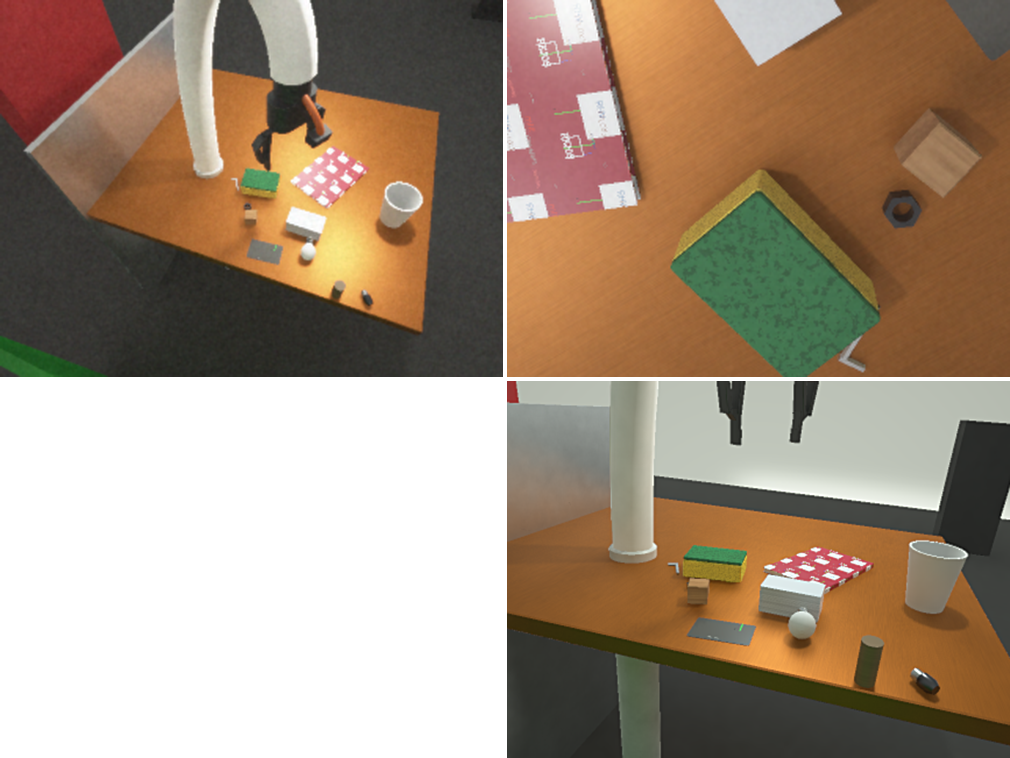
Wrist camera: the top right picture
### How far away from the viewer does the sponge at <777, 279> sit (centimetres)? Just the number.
35.6

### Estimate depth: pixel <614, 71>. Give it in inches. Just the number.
14.0

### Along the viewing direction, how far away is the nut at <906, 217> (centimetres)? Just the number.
37.4

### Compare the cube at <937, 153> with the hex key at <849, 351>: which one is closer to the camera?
cube

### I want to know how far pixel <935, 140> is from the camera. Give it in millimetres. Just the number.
329

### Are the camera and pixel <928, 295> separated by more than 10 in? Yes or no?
Yes.

